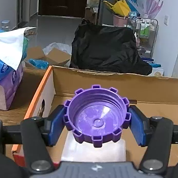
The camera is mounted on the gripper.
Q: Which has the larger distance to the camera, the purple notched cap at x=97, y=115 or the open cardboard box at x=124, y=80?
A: the open cardboard box
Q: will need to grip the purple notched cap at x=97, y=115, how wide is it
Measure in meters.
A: 0.049 meters
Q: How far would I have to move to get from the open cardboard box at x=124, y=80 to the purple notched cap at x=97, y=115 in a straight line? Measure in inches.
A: 10.1 inches
